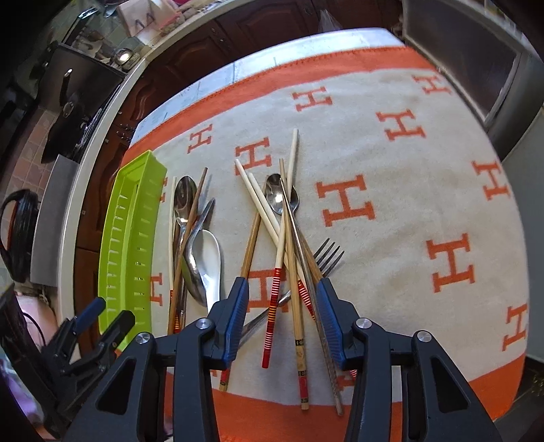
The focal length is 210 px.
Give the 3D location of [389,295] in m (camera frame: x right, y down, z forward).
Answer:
(0.088, 0.050, 0.149)

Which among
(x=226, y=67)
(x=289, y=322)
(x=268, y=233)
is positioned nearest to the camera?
(x=289, y=322)

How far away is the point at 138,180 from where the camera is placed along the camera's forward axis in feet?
1.05

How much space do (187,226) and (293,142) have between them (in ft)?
0.49

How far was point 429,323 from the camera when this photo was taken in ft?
0.43

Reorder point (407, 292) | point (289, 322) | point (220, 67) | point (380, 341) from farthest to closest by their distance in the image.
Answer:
1. point (220, 67)
2. point (289, 322)
3. point (407, 292)
4. point (380, 341)

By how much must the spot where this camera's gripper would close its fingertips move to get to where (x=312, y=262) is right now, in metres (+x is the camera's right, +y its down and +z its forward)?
(0.024, -0.013, 0.039)

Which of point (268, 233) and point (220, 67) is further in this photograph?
point (220, 67)

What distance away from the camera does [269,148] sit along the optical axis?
0.23m

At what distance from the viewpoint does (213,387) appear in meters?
0.18

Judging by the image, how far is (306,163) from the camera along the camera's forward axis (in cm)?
20.4

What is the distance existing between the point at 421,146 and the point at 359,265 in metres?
0.14

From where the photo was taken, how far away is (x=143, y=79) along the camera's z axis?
0.53 metres

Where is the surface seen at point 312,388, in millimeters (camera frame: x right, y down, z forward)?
(28, 140, 150)

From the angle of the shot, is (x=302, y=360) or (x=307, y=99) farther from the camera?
(x=307, y=99)

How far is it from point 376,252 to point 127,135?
77.6 cm

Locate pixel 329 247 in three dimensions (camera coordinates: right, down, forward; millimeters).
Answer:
(40, 11, 170)

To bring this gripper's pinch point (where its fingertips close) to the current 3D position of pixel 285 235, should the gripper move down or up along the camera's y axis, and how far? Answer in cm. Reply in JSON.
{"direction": "up", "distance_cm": 3.5}

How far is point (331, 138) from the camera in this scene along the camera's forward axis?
20.0cm

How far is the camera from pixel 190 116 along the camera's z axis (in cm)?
31.0

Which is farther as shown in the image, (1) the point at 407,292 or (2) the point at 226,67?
(2) the point at 226,67

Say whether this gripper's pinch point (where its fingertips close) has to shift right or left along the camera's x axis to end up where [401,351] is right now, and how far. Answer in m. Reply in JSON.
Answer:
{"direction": "right", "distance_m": 0.046}

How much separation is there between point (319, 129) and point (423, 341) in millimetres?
218

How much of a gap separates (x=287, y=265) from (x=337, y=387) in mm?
120

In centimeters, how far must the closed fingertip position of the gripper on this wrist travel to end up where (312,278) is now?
4.4

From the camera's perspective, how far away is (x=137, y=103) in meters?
0.53

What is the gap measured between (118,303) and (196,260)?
23.1cm
